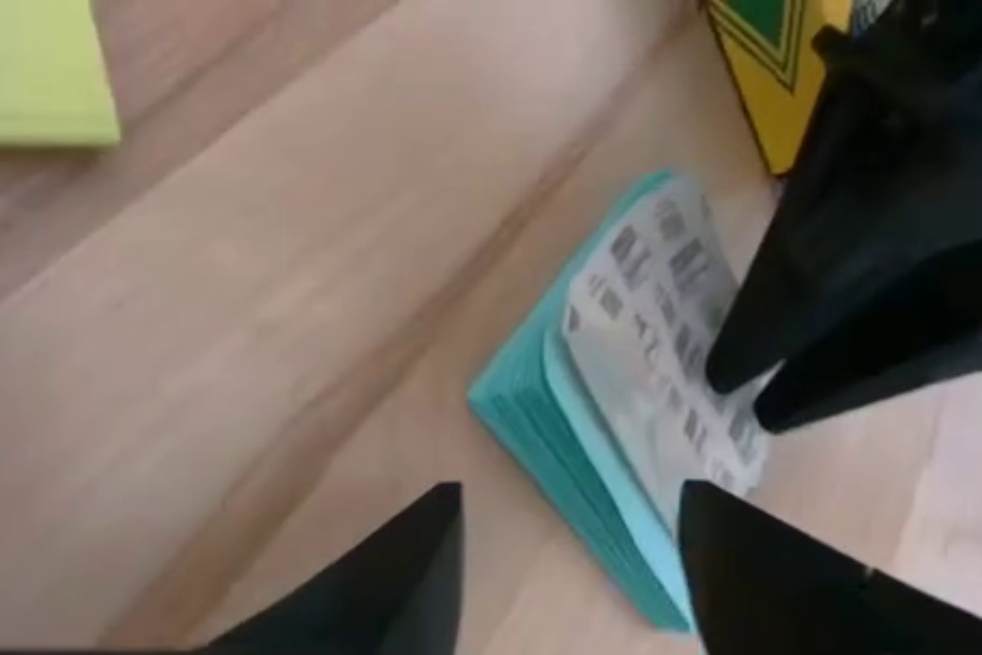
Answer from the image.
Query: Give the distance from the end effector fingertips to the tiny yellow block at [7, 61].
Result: approx 9.4 cm
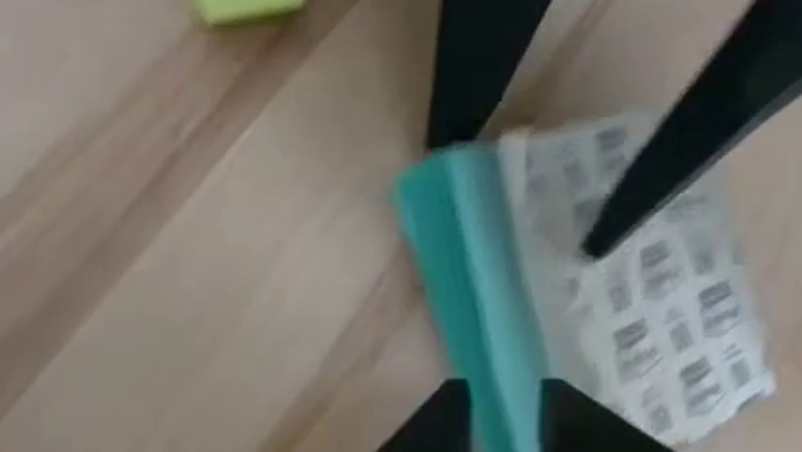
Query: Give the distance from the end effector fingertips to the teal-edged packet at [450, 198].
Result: approx 4.1 cm
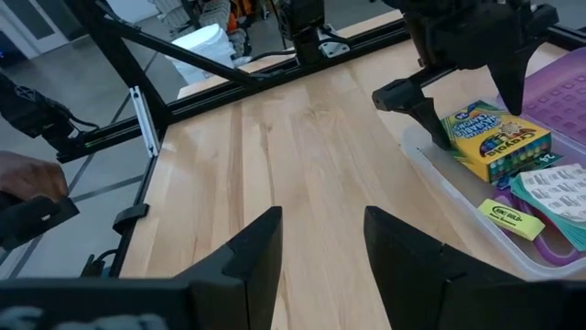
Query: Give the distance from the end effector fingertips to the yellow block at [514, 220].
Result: approx 24.7 cm
